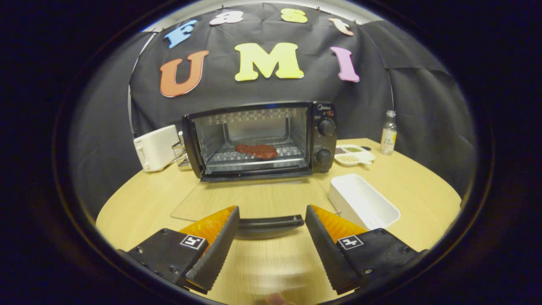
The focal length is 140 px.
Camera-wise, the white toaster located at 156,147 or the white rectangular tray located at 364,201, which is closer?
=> the white rectangular tray
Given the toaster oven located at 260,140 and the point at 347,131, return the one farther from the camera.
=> the point at 347,131
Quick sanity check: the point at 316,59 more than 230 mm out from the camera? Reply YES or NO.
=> YES
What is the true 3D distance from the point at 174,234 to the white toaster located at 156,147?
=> 489 mm
